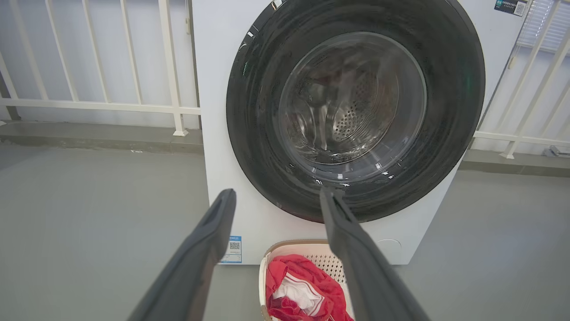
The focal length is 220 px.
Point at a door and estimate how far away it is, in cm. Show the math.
Position in the image: (254, 147)
Endpoints: (226, 111), (481, 111)
Apparent size = 481 - 226 = 255 px
Actual size: about 45.6 cm
Depth = focal length * actual size / apparent size = 220 * 45.6 / 255 = 39.3 cm
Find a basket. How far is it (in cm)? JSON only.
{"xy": [270, 255], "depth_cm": 50.4}
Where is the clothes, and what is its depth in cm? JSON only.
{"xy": [307, 294], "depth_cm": 43.5}
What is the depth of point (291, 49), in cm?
35.5
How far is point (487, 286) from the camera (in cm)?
61.3
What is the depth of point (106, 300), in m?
0.50
